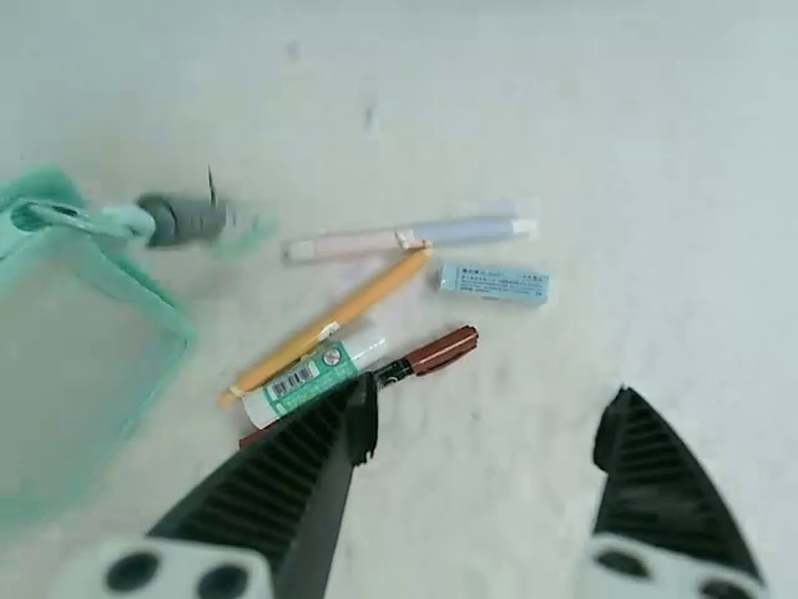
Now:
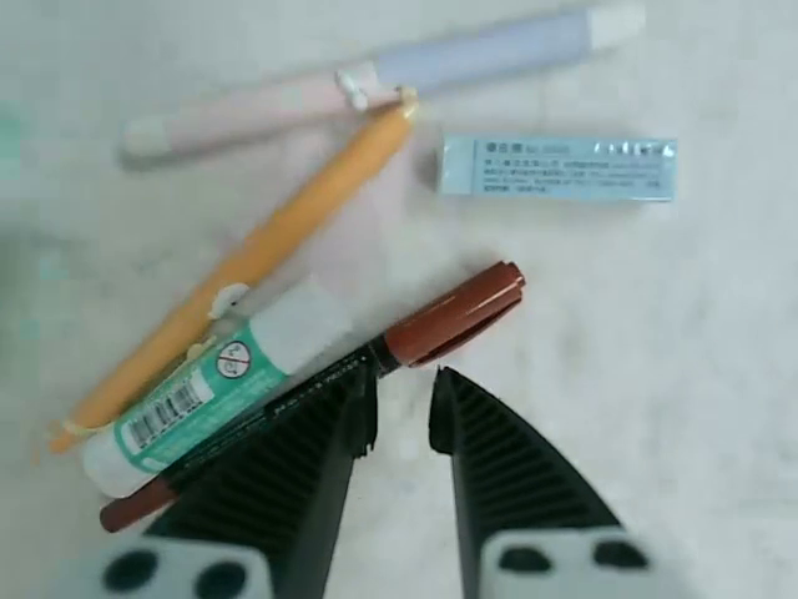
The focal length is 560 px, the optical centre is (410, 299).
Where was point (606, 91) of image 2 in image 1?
[522, 252]
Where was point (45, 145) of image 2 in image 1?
[248, 248]
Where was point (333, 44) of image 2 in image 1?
[395, 218]
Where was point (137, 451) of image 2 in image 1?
[275, 398]
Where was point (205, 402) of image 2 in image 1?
[314, 376]
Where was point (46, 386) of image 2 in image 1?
[222, 368]
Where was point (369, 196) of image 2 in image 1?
[405, 288]
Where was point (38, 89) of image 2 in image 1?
[249, 222]
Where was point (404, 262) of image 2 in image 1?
[419, 322]
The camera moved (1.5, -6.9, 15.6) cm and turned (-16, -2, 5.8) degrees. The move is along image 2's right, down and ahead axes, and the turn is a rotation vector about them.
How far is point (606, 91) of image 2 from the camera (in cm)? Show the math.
Same point in image 1: (522, 252)
Lens distortion: small
Corrected for the turn = (522, 252) rotated by (16, 2, -5.8) degrees = (537, 72)
Disparity in x = 537 - 606 = -69 px
Pixels from centre = 537 - 410 = 127 px
Depth = (focal length * move right - pixels from centre * move ahead) / disparity = (560 * 1.5 - 127 * 15.6) / (-69) = (840 - 1981.2) / (-69) = -1141.2 / (-69) = 16.5 cm
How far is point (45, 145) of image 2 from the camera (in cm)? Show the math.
Same point in image 1: (248, 248)
Lens distortion: small
Corrected for the turn = (248, 248) rotated by (16, 2, -5.8) degrees = (247, 101)
Disparity in x = 247 - 45 = 202 px
Pixels from centre = 247 - 410 = -163 px
Depth = (focal length * move right - pixels from centre * move ahead) / disparity = (560 * 1.5 - (-163) * 15.6) / 202 = (840 - (-2542.8)) / 202 = 3382.8 / 202 = 16.7 cm
